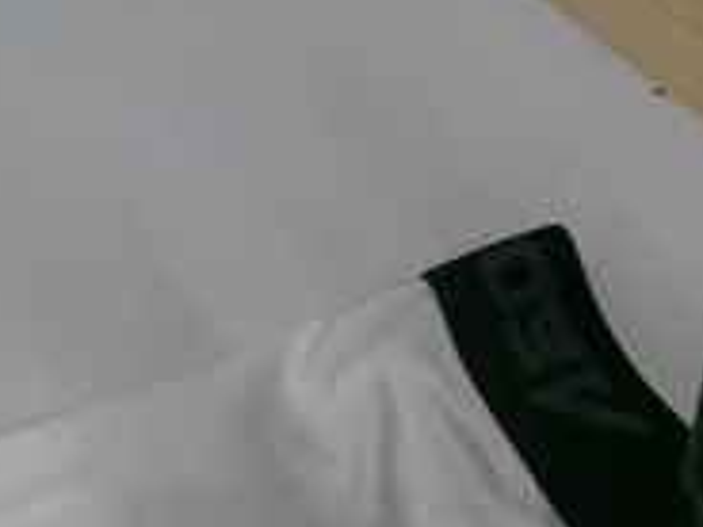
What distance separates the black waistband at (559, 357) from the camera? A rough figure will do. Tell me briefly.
197 millimetres or so.
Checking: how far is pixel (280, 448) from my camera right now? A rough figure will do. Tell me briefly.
Roughly 180 millimetres from the viewpoint.
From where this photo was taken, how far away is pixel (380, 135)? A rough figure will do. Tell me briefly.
Depth: 237 millimetres.
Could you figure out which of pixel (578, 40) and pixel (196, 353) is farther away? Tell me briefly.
Pixel (578, 40), by depth.
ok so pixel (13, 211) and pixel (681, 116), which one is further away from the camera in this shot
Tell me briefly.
The farther one is pixel (681, 116).
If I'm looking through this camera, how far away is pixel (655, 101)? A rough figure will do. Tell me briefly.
Approximately 249 millimetres.
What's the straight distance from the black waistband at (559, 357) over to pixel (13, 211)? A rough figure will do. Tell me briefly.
It comes to 142 millimetres.
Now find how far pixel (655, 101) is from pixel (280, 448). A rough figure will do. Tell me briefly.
Straight line: 147 millimetres.
